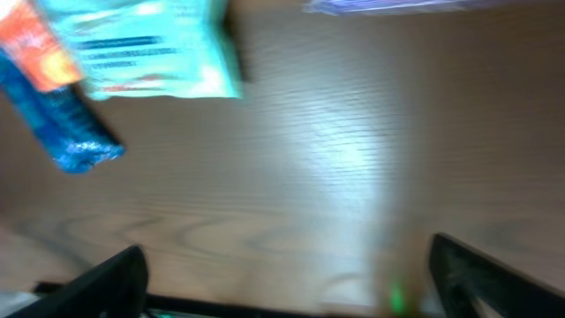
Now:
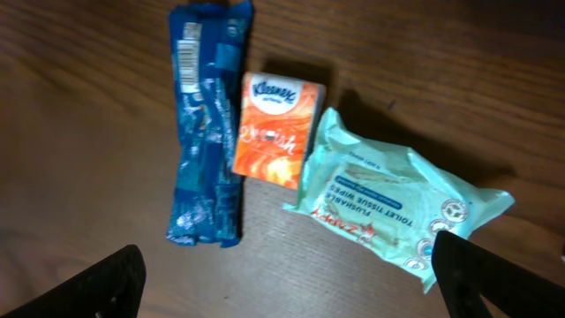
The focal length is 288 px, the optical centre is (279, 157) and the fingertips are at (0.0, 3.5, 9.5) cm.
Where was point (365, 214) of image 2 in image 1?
[132, 65]
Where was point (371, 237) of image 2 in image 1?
[158, 83]
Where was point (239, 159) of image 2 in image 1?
[34, 77]
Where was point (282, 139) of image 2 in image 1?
[27, 39]
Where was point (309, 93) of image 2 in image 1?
out of view
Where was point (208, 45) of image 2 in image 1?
out of view
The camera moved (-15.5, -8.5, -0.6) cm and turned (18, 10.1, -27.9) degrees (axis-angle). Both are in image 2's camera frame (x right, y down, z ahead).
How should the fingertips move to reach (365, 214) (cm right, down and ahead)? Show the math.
In image 1: (132, 65)
Lens distortion: small
With the camera's turn undone = (132, 65) rotated by (-18, -10.1, 27.9) degrees = (121, 82)
Shift in x = 121 - 365 = -244 px
Pixels from centre = 121 - 279 = -158 px
Depth = (focal length × move right - pixels from centre × move ahead) / shift = (288 × (-15.5) - (-158) × (-0.6)) / (-244) = (-4464 - 94.8) / (-244) = -4558.8 / (-244) = 18.7 cm
Right of the camera = (x - centre x) × depth / focal length = (365 - 279) × 18.7 / 288 = 5.6 cm
Down from the camera = (y - centre y) × depth / focal length = (214 - 157) × 18.7 / 288 = 3.7 cm
Offset = (right, down, depth) - fingertips = (5.6, 3.7, 18.7) - (0.0, 3.5, 9.5) = (5.6, 0.2, 9.2) cm
Between the fingers? no
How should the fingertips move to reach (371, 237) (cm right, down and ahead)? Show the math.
In image 1: (158, 83)
Lens distortion: small
With the camera's turn undone = (158, 83) rotated by (-18, -10.1, 27.9) degrees = (134, 109)
Shift in x = 134 - 371 = -237 px
Pixels from centre = 134 - 279 = -145 px
Depth = (focal length × move right - pixels from centre × move ahead) / shift = (288 × (-15.5) - (-145) × (-0.6)) / (-237) = (-4464 - 87) / (-237) = -4551 / (-237) = 19.2 cm
Right of the camera = (x - centre x) × depth / focal length = (371 - 279) × 19.2 / 288 = 6.1 cm
Down from the camera = (y - centre y) × depth / focal length = (237 - 157) × 19.2 / 288 = 5.3 cm
Offset = (right, down, depth) - fingertips = (6.1, 5.3, 19.2) - (0.0, 3.5, 9.5) = (6.1, 1.8, 9.7) cm
Between the fingers? no
